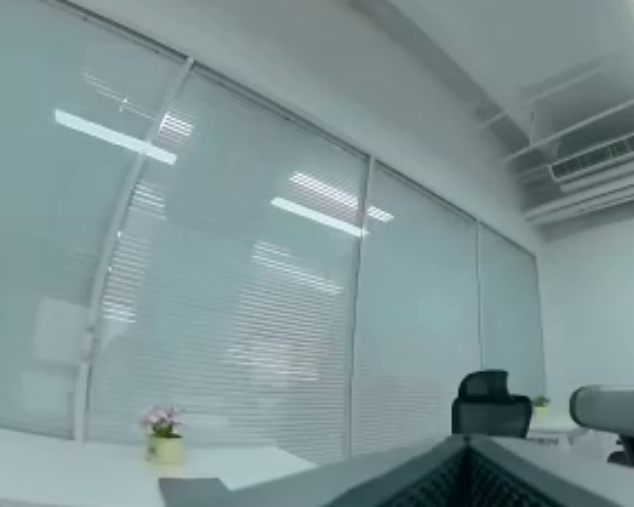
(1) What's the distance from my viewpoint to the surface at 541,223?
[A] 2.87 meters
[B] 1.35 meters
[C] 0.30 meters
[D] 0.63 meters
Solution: A
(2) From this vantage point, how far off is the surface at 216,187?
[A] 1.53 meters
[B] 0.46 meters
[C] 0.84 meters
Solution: A
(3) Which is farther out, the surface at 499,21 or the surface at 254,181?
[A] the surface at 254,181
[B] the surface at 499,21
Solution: B
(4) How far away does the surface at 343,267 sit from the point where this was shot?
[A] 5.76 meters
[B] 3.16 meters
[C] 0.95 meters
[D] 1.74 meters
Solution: D
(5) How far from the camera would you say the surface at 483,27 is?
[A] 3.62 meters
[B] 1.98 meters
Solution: B
